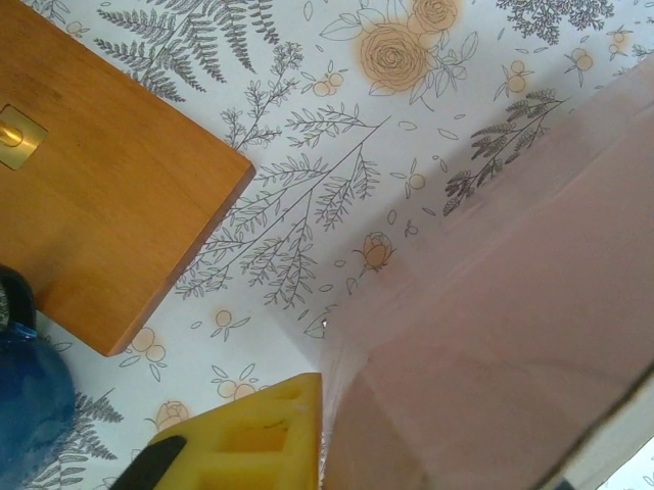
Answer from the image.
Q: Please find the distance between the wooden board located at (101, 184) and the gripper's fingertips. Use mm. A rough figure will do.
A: 170 mm
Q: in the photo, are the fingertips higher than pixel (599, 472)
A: yes
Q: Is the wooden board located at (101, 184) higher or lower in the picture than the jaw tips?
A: higher
